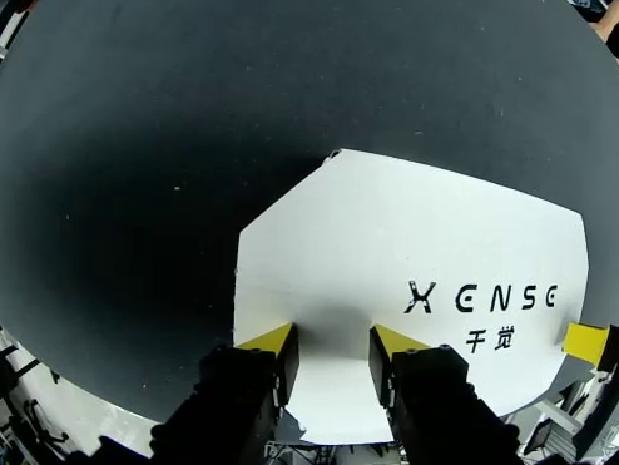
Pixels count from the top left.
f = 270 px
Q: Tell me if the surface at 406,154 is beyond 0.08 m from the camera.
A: Yes.
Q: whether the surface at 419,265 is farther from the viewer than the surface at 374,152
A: No.
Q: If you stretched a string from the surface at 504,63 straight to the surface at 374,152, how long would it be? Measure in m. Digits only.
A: 0.162
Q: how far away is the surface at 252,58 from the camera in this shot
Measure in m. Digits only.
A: 0.137
